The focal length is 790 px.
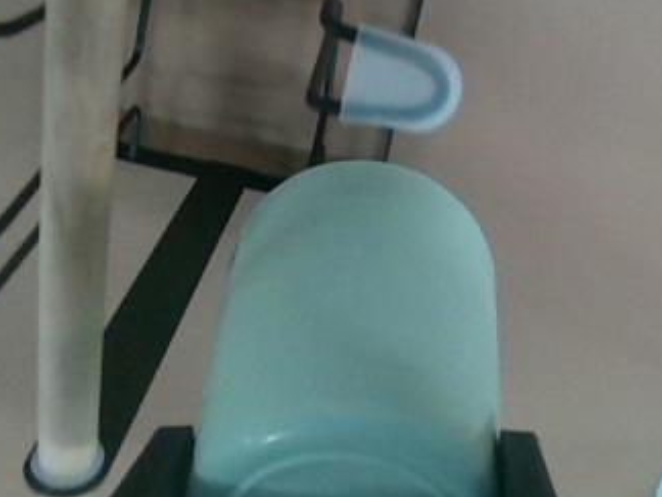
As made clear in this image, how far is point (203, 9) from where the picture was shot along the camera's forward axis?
0.312m

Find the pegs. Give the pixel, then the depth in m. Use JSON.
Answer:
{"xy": [399, 78], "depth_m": 0.163}

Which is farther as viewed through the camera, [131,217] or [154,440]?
[131,217]

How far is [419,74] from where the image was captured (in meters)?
0.162

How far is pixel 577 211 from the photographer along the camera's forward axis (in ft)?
1.114

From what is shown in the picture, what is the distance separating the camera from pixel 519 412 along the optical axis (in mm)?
405

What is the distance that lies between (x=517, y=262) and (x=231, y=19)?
165mm

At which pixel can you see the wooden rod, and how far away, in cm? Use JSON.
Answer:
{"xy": [92, 54], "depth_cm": 13.7}

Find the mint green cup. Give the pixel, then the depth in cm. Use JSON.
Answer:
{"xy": [350, 405], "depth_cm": 13.4}

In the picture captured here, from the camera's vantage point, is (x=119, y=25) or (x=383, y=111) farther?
(x=383, y=111)

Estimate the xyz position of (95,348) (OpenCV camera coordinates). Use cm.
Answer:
(-5.1, 2.1, 18.1)

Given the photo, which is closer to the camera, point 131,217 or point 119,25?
point 119,25

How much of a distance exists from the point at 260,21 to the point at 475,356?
200mm

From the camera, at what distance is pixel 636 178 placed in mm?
328

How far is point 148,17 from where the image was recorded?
0.316 metres

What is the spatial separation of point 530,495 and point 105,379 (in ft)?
0.447

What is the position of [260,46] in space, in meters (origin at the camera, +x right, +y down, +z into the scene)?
(-0.028, -0.082, 0.318)

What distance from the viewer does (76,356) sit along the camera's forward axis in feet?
0.586

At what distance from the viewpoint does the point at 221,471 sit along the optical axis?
0.138 meters

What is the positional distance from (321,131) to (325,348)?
0.198m
